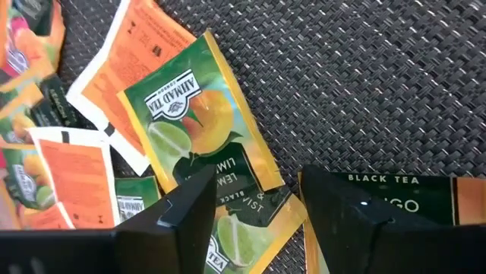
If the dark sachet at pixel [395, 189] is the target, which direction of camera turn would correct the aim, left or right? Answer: right
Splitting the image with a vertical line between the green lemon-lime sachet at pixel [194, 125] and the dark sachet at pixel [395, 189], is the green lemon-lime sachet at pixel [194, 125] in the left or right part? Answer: left
